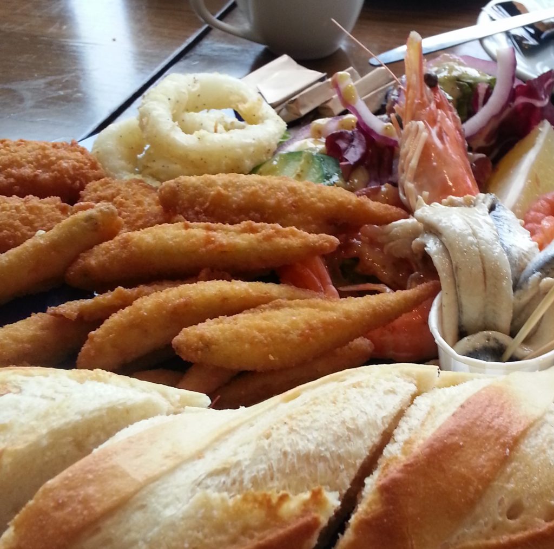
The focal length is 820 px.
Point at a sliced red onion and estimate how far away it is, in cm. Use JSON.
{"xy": [496, 94], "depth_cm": 34.8}
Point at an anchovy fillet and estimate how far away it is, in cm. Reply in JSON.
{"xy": [474, 264], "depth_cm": 26.0}
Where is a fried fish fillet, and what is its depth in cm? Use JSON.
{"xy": [193, 252], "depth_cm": 28.1}
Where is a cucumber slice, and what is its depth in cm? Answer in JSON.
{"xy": [303, 167], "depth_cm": 34.2}
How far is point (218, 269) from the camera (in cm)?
28.5
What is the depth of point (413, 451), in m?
0.212
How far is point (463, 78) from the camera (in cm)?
36.9
